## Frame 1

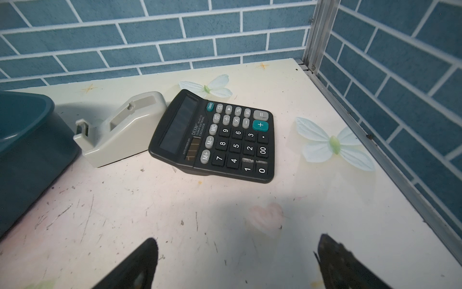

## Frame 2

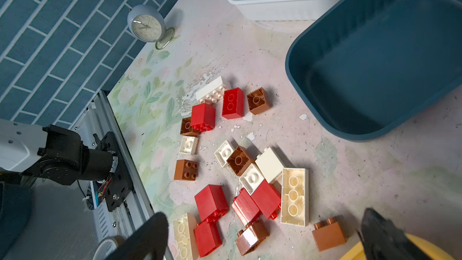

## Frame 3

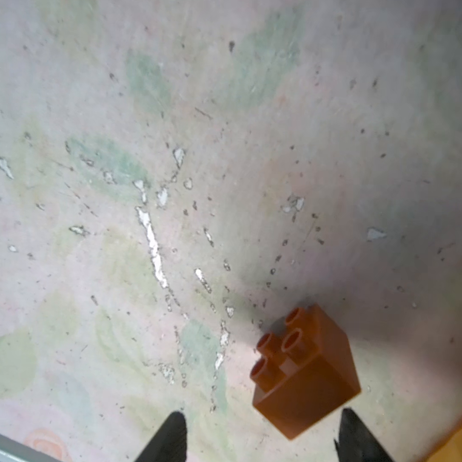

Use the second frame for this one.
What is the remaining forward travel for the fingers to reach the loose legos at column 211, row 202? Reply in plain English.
Approximately 14 cm.

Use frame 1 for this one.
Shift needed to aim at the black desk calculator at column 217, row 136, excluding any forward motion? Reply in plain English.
I'd say 2 cm to the left and 1 cm up.

